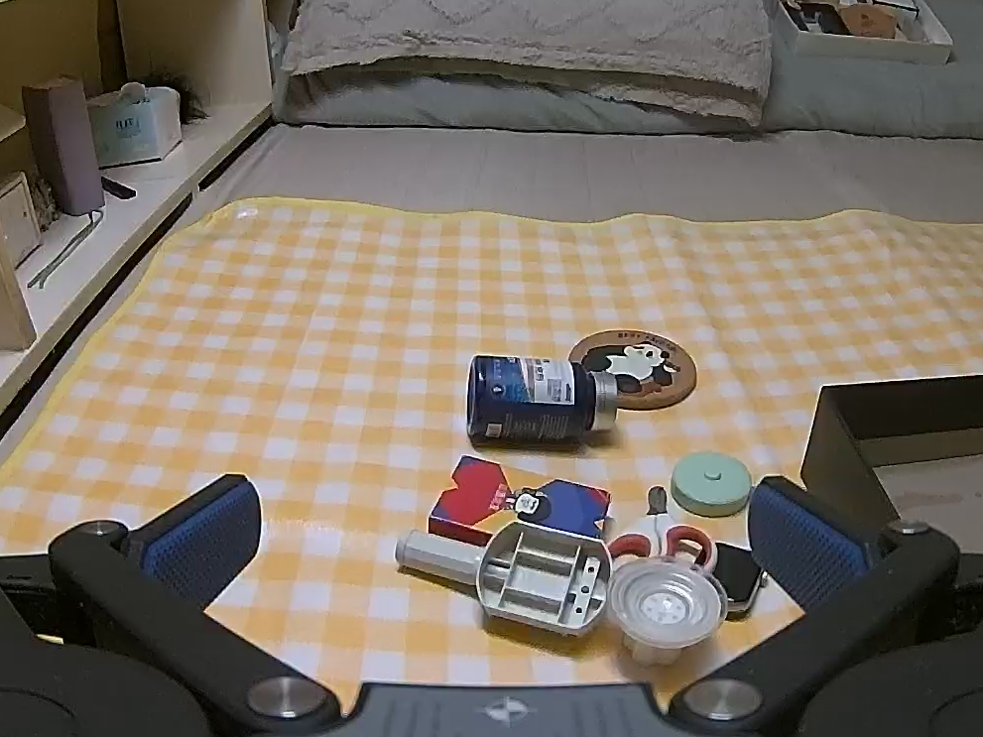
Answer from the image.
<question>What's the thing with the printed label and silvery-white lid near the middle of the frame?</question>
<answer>A dark blue bottle.</answer>
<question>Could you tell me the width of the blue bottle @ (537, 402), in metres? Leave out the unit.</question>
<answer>0.057</answer>
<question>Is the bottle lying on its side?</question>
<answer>Yes, it's on its side.</answer>
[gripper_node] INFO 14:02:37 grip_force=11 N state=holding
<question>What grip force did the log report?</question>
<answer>The log reported a grip force of 11 N.</answer>
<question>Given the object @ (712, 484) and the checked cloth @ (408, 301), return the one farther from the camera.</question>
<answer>checked cloth</answer>
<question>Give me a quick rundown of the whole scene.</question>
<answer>A checked cloth is spread over a flat surface with a handful of small items on it, including a bottle lying on its side, a panda coaster and red-handled scissors. A shelf runs along the left and an open box sits at the right. Two gripper fingers with blue pads reach in from the bottom corners.</answer>
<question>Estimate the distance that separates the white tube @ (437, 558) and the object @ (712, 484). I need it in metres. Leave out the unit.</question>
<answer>0.176</answer>
